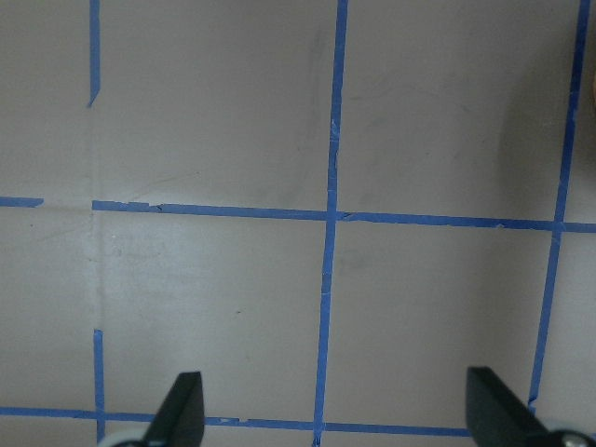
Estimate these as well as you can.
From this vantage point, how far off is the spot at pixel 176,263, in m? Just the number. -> 0.459
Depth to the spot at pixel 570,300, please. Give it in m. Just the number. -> 0.461
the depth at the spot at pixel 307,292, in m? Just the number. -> 0.462
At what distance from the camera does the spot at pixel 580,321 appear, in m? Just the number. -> 0.464
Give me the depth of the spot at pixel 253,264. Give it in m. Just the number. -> 0.459
